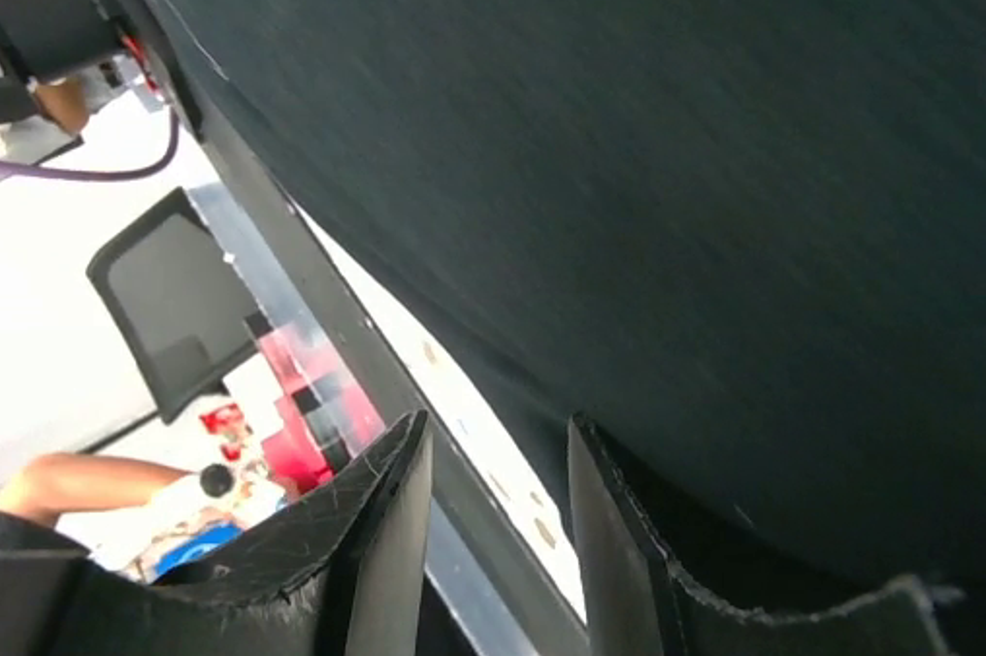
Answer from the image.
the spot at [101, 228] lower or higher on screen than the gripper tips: Higher.
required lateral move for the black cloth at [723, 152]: Right.
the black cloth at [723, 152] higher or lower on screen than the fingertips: Higher.
